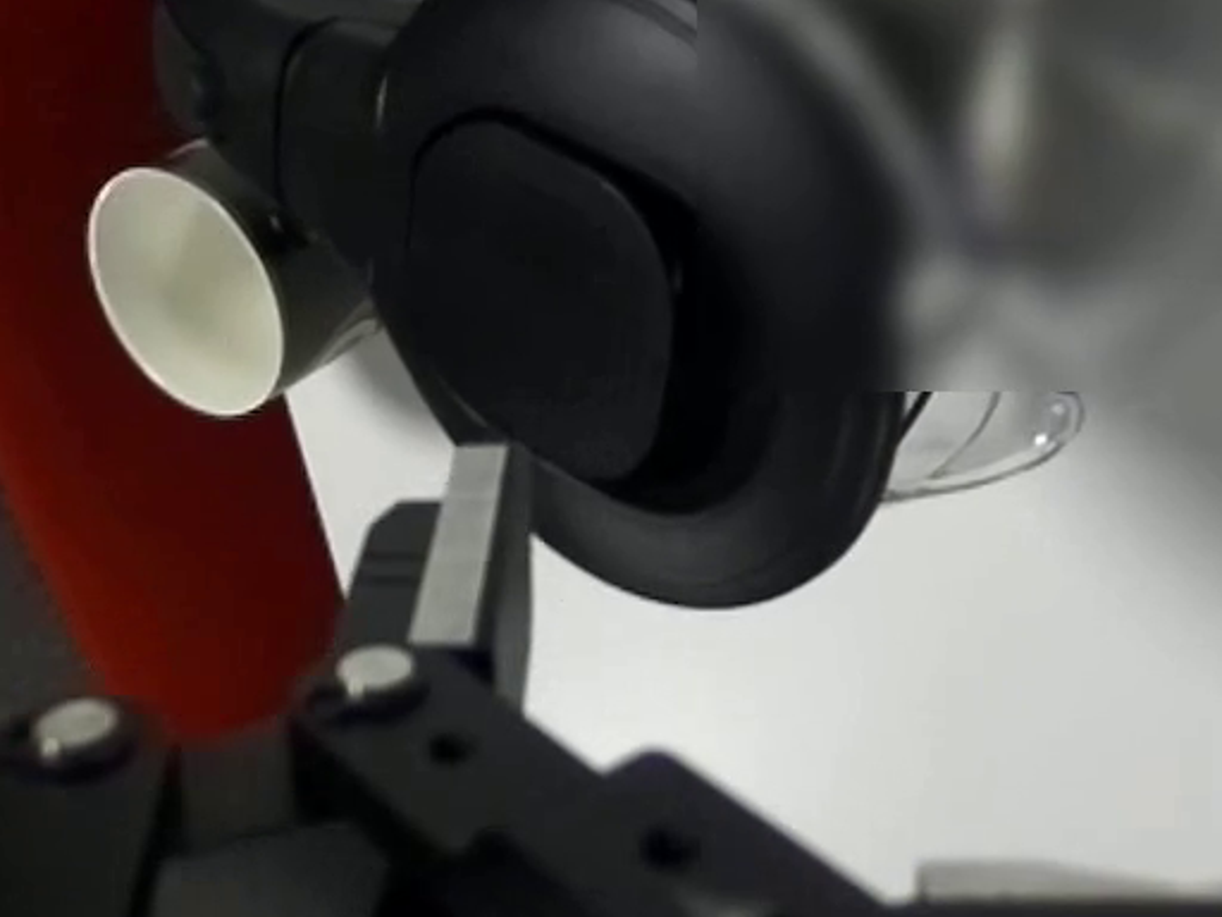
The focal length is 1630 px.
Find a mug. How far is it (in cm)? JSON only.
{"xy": [189, 292], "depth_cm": 57.6}
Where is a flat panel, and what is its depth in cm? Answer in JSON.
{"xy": [540, 299], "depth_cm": 25.6}
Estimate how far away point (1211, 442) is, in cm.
45.5
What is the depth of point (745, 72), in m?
0.225
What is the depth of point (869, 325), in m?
0.230
